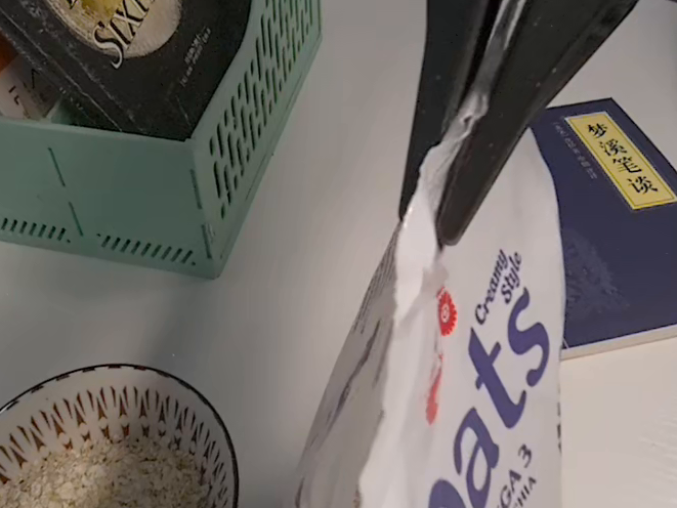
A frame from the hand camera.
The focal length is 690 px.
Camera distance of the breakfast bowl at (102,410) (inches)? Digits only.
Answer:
11.3
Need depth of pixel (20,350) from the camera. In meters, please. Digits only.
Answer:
0.356
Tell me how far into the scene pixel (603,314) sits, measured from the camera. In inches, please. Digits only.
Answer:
14.1
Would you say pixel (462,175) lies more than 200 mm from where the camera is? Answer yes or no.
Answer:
No.
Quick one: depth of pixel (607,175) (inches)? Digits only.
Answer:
16.8
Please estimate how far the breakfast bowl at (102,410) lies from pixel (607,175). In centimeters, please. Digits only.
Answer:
31.7
